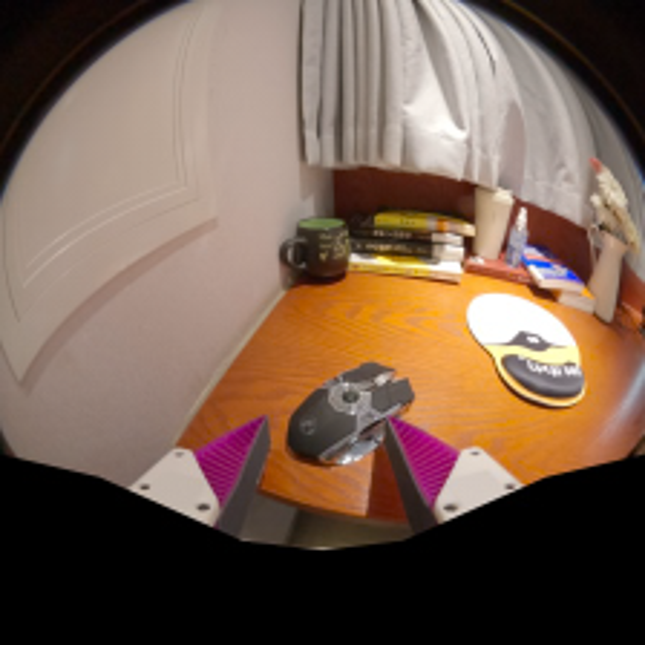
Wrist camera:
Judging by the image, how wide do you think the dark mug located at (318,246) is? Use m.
Roughly 0.105 metres.
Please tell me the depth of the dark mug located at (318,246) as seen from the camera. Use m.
That's 0.379 metres.
